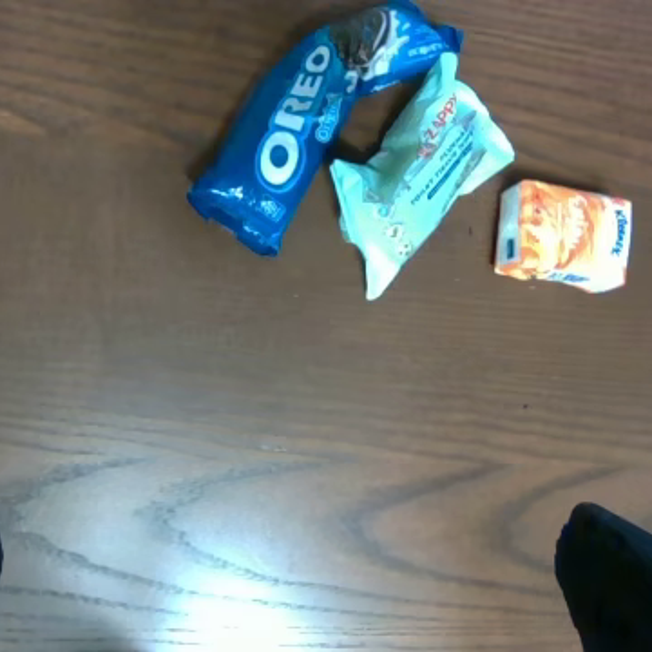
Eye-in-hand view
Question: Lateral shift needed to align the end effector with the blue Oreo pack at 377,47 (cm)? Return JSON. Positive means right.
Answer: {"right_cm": 5.5}

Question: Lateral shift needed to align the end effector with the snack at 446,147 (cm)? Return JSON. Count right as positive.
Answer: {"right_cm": 9.3}

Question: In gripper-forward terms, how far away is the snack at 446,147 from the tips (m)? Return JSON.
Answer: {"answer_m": 0.260}

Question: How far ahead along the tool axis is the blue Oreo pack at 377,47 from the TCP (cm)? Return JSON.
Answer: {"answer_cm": 28.1}

